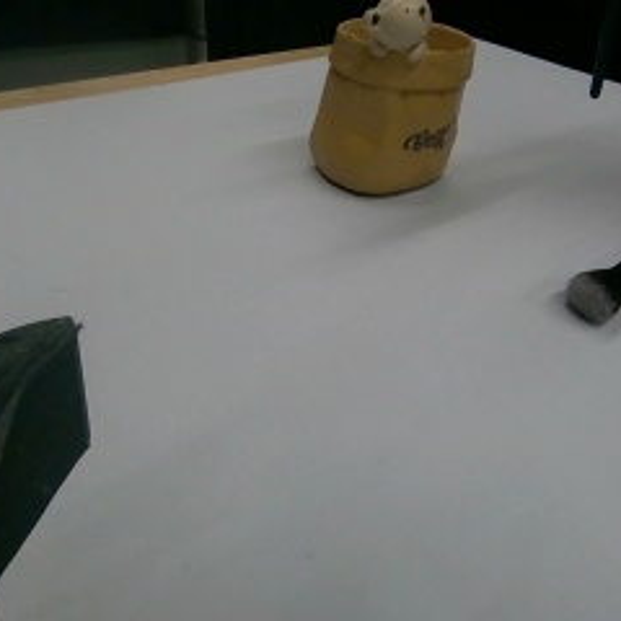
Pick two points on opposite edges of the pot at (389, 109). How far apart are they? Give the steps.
Real size: about 7.3 cm
Edge pixels: (328, 81), (458, 114)
Size in the image = sqrt((458 - 328)^2 + (114 - 81)^2) = 134 px
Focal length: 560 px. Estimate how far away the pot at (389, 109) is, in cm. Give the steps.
Distance from the camera = focal length * real size / size in the image = 560 * 7.3 / 134 = 30.5 cm
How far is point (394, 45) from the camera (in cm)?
26.3
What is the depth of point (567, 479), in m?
0.178
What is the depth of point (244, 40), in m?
1.803
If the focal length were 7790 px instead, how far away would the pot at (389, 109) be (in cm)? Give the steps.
Distance from the camera = focal length * real size / size in the image = 7790 * 7.3 / 134 = 424.4 cm
